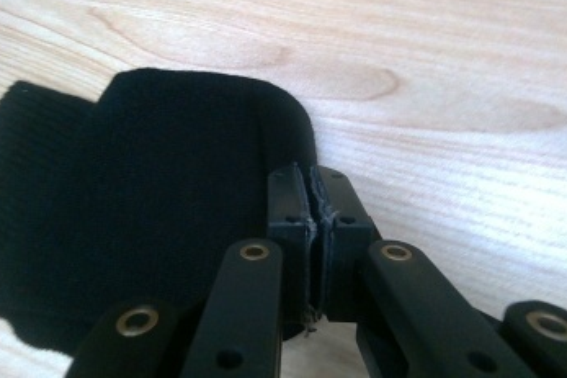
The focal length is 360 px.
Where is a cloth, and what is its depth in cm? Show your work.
Position in the image: (105, 193)
Opposite edges: (17, 331), (199, 72)
Span in pixels = sqrt((199 - 17)^2 + (331 - 72)^2) = 317 px
Real span: about 9.6 cm
Depth = focal length * real span / span in pixels = 360 * 9.6 / 317 = 10.9 cm
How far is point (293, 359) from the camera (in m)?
0.095
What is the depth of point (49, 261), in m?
0.099
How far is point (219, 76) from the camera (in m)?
0.127
